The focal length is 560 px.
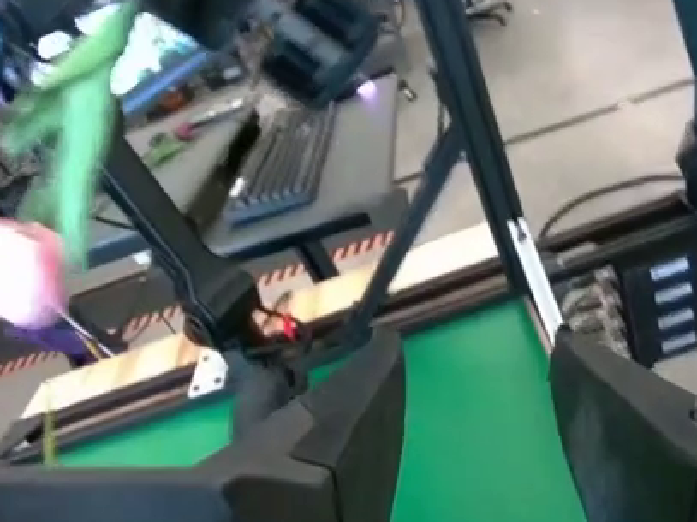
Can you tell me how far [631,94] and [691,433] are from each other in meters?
2.998

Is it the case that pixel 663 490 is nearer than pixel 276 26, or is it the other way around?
pixel 663 490

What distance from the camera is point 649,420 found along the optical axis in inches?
2.51

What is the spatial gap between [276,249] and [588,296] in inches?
19.09

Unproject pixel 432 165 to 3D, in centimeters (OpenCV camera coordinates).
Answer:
(8.8, -9.8, 56.3)

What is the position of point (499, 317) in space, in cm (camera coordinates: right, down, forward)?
(17.9, 6.7, 63.8)

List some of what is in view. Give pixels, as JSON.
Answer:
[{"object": "tulip bud", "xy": [11, 269]}]

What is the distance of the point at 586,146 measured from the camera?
2.398 metres

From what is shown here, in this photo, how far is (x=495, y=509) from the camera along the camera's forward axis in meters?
0.459

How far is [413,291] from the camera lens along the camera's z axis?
0.721 meters

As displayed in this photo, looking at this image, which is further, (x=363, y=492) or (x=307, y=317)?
(x=307, y=317)

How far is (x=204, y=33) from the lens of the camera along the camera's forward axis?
245mm

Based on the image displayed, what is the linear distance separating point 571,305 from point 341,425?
0.679 meters

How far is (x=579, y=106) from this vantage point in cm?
269.4

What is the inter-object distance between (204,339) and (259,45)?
0.479 m

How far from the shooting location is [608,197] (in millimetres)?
698

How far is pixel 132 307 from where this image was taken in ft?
9.057

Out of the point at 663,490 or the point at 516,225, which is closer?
the point at 663,490
